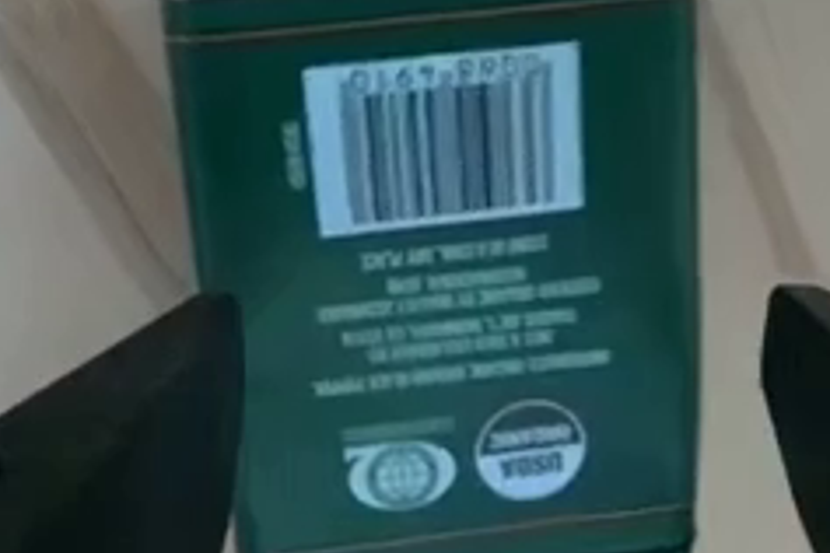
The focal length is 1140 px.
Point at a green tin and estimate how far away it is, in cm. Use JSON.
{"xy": [432, 68], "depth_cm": 11.7}
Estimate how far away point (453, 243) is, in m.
0.123
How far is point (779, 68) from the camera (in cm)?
15.6
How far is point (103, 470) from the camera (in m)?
0.069
